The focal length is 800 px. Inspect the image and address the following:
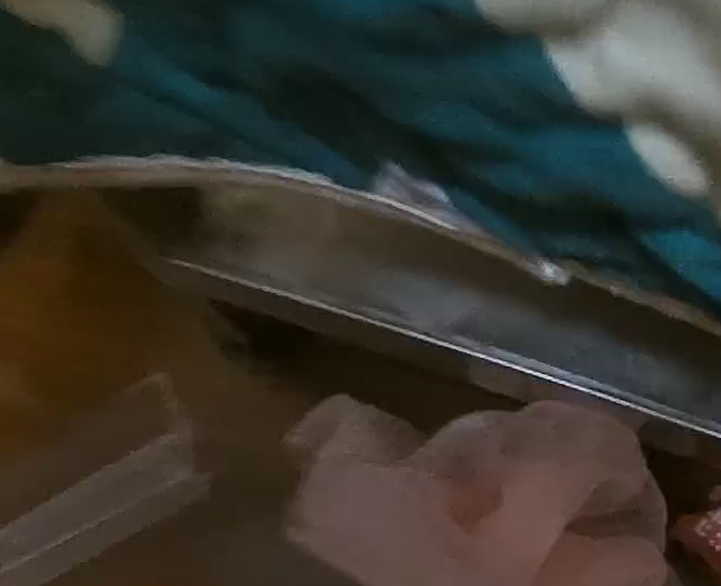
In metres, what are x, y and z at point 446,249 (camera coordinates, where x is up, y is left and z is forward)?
(0.014, -0.027, 0.253)

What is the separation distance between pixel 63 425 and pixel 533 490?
281mm

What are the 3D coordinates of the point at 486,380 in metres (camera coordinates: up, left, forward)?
(-0.028, -0.041, 0.256)

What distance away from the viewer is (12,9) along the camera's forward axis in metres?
0.137

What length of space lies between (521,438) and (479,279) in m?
0.051

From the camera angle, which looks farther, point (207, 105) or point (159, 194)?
point (159, 194)

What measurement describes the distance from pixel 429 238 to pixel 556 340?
2.10 inches

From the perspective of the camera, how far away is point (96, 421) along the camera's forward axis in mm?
399

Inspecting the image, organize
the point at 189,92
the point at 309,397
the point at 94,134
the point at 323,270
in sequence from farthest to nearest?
the point at 309,397 > the point at 323,270 > the point at 94,134 > the point at 189,92

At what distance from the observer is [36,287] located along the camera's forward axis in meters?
0.451

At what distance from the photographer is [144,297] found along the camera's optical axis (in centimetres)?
42.3

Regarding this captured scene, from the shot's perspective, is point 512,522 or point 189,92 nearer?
point 189,92

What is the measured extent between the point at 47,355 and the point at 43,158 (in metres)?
0.272

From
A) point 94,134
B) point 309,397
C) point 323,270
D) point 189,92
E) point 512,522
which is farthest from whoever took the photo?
point 309,397

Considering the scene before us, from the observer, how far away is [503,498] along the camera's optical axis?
0.715 feet

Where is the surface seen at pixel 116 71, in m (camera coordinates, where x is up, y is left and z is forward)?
(0.044, 0.048, 0.148)

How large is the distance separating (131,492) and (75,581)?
0.179 ft

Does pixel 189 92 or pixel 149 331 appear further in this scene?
pixel 149 331

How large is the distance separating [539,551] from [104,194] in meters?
0.182

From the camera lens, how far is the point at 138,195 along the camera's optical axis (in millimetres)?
273

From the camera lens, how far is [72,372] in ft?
1.368

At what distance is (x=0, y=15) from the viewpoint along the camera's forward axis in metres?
0.140

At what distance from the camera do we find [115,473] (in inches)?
15.06
